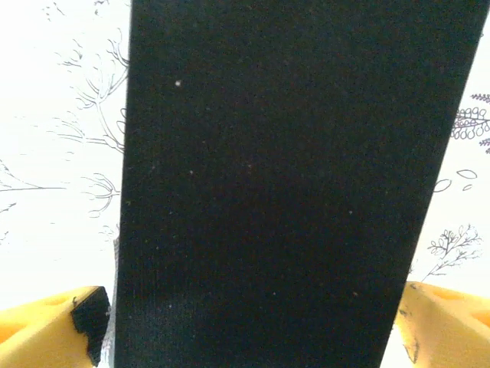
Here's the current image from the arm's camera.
Prompt: How far off is the flat black book @ (276, 176) from the hand's fingertips?
(a) 0.9 inches
(b) 1.7 inches
Response: b

